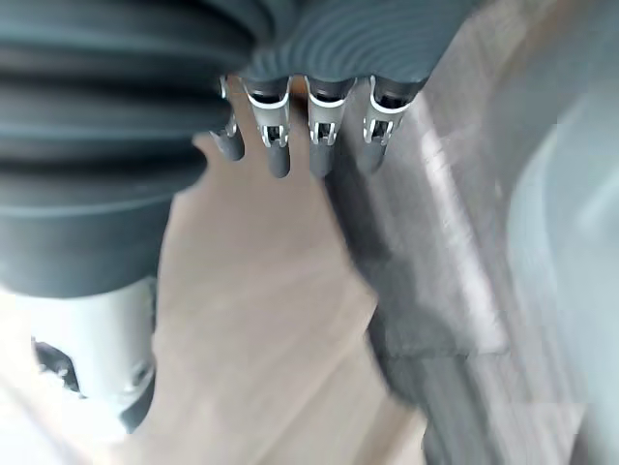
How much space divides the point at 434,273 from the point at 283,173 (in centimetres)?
52.7

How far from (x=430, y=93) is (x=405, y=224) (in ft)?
0.82

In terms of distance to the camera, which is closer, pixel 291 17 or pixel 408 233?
pixel 291 17

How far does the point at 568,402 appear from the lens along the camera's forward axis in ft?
1.76

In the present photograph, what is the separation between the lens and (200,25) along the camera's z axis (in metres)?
0.04

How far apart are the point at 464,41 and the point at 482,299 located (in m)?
0.47

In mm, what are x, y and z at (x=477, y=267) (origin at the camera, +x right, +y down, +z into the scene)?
(339, 46, 562)

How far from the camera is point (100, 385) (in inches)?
2.82

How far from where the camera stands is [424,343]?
64.4cm

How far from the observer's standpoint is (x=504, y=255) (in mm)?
539

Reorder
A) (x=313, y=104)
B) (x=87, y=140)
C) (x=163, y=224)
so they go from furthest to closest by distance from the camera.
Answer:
1. (x=313, y=104)
2. (x=163, y=224)
3. (x=87, y=140)

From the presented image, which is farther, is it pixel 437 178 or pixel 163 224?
pixel 437 178

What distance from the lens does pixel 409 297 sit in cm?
64.0

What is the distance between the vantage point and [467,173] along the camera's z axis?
1.792ft

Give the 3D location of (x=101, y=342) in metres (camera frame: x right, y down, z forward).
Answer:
(-0.046, 0.023, 0.067)

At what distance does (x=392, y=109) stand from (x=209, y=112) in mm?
83

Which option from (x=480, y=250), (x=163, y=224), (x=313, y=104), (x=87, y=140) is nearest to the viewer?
(x=87, y=140)

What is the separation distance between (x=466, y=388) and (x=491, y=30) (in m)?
0.68

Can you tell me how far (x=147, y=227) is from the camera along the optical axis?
0.211 feet

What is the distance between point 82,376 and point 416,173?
613 millimetres

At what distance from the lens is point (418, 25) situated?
0.211ft

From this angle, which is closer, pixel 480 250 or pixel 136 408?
pixel 136 408

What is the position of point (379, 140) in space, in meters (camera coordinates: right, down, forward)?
(0.037, -0.048, 0.137)
